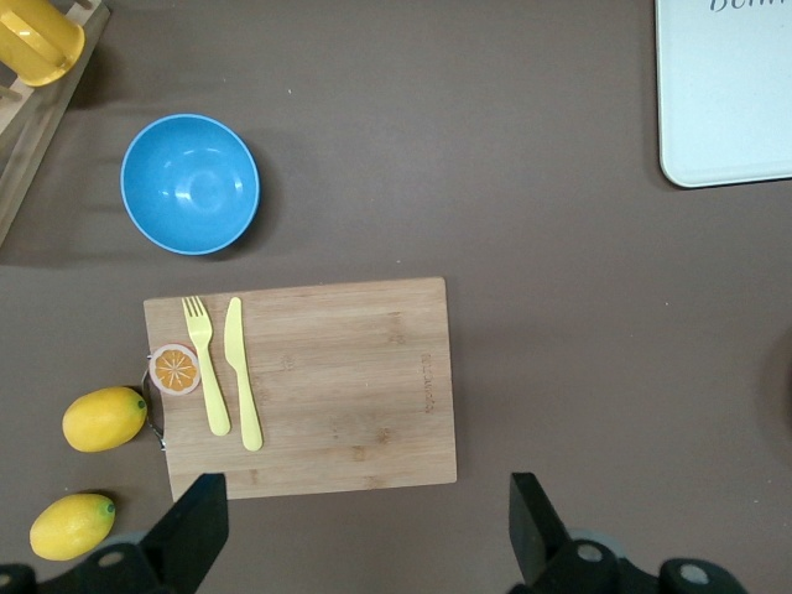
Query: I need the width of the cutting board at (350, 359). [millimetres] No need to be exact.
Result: Around 324mm
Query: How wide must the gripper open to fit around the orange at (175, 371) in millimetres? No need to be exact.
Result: Around 55mm
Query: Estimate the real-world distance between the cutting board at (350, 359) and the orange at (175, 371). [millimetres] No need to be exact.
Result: Around 194mm
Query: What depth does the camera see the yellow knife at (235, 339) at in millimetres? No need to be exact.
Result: Around 524mm
